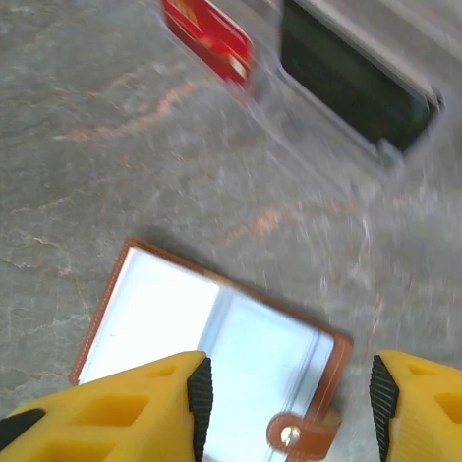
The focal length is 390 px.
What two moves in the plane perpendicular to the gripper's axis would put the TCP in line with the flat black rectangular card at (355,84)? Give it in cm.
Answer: The alignment correction needed for the flat black rectangular card at (355,84) in the gripper frame is 2.9 cm right and 5.3 cm up.
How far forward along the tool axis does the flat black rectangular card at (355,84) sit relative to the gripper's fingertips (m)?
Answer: Around 0.112 m forward.
